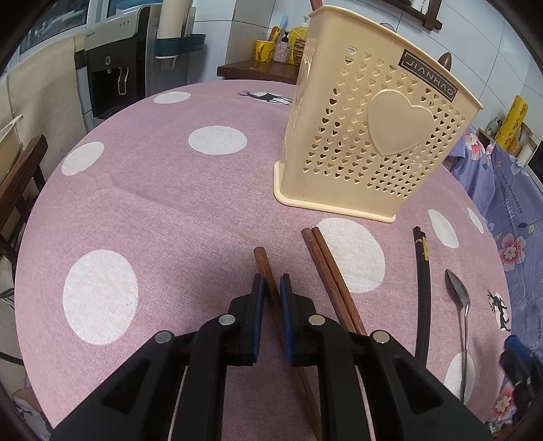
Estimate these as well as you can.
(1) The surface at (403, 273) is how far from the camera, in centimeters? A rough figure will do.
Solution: The camera is 16 centimeters from the surface at (403, 273).
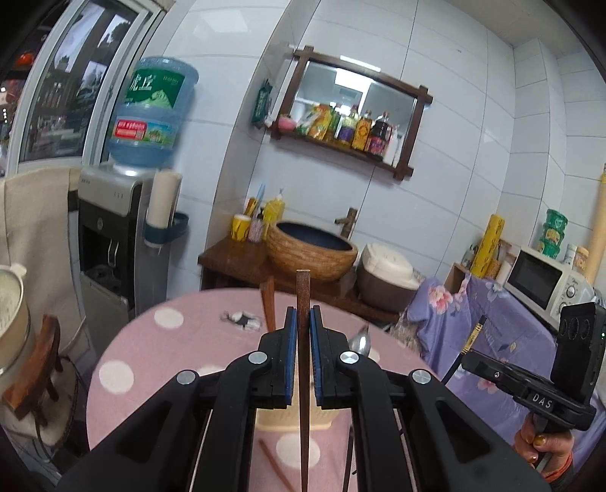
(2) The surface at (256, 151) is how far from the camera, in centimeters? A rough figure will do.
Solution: The camera is 107 centimeters from the surface at (256, 151).
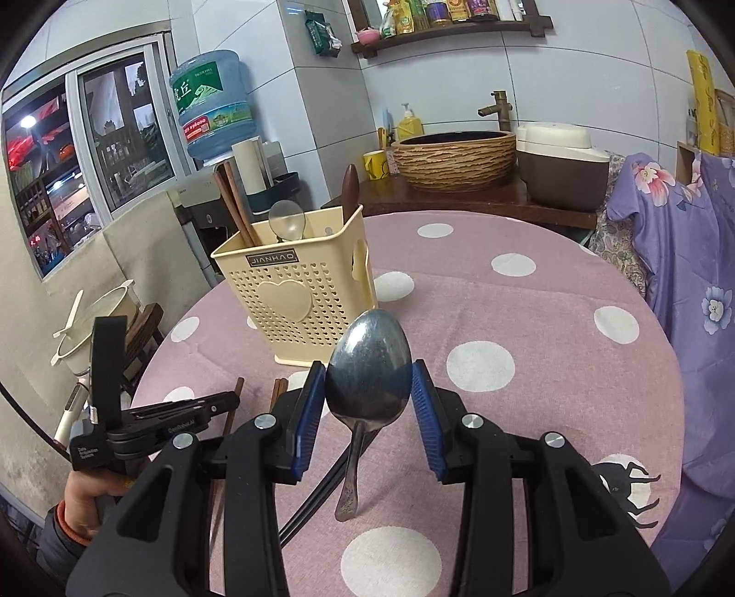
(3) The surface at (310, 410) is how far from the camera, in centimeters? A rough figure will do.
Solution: The camera is 9 centimeters from the surface at (310, 410).
